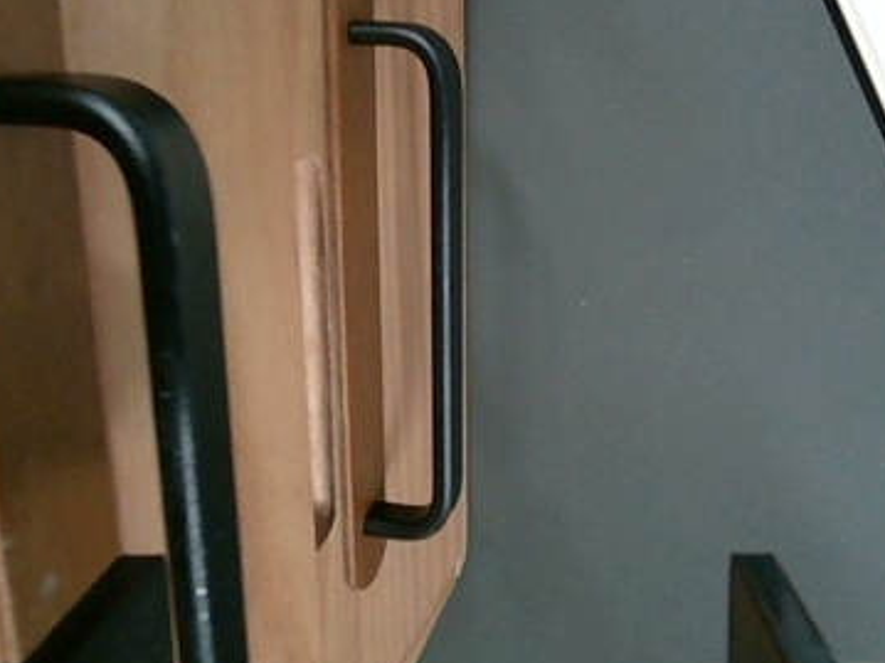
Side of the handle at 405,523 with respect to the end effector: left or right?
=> left
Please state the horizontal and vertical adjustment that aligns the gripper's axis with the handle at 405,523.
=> left: 22mm, down: 59mm
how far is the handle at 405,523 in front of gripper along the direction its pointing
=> about 154mm
